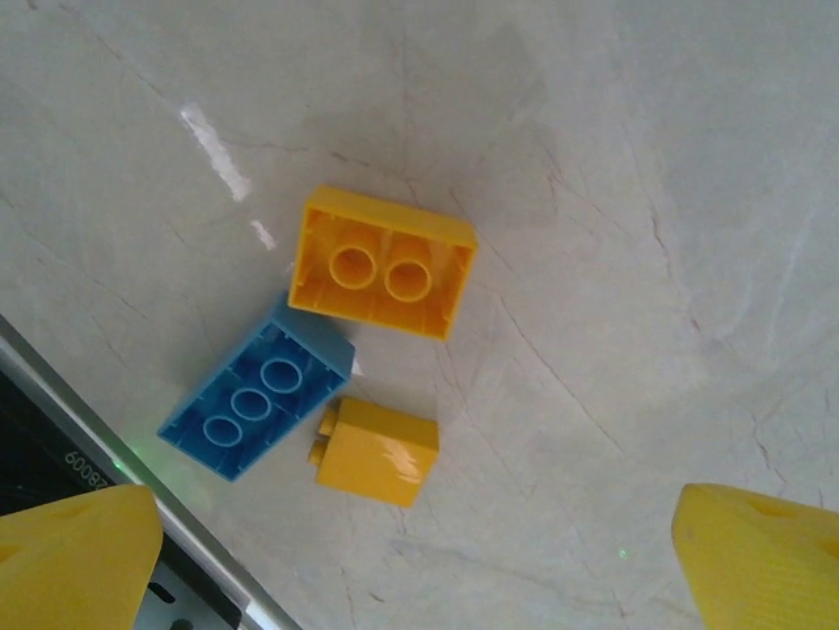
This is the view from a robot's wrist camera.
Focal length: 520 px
Is the gripper to the left or right of the blue brick @ [256, 407] in the image?
Answer:
Right
in the photo, which way should the gripper shift sideways to get in line with the small yellow brick @ [378, 450]?
Answer:
Left
Is 3 cm forward too short, in the sense that the gripper's fingertips would stop short of the blue brick @ [256, 407]? Answer yes or no.
Answer:
Yes
